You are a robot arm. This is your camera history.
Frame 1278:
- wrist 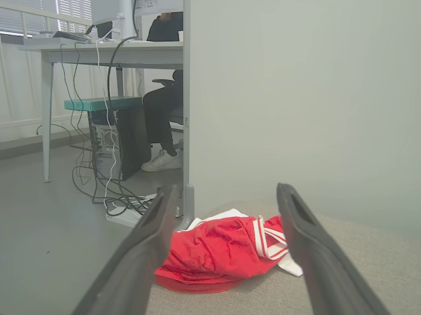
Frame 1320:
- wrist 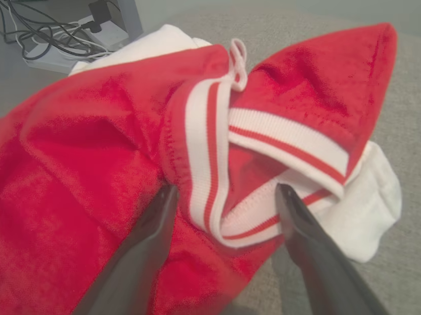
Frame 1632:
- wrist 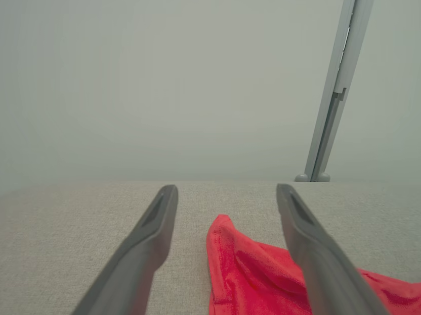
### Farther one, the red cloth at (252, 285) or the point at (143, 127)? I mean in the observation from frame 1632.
The point at (143, 127)

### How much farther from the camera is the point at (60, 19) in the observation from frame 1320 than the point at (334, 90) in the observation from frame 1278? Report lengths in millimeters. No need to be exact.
410 millimetres

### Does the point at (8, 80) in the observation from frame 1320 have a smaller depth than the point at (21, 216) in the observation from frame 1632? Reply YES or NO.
NO

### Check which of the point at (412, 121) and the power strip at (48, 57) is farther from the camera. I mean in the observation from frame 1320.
The power strip at (48, 57)

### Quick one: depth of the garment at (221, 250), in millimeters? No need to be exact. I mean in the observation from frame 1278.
339 millimetres

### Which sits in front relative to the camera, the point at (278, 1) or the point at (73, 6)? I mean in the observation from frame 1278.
The point at (278, 1)

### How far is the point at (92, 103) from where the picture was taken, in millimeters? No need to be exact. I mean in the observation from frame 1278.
1411 millimetres

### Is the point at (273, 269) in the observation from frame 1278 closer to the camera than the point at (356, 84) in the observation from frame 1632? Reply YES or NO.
YES

